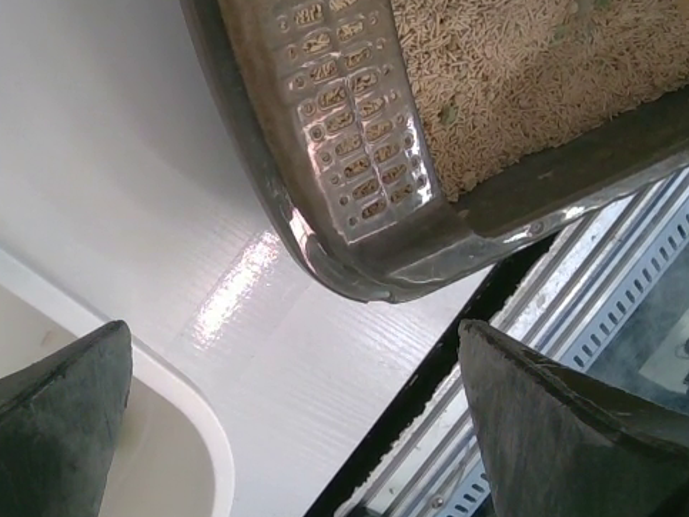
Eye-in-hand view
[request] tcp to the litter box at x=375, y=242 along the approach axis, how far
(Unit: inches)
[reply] 3.0 in.
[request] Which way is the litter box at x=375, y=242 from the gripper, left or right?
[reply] Right.
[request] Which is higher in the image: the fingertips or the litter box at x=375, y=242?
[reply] The litter box at x=375, y=242.
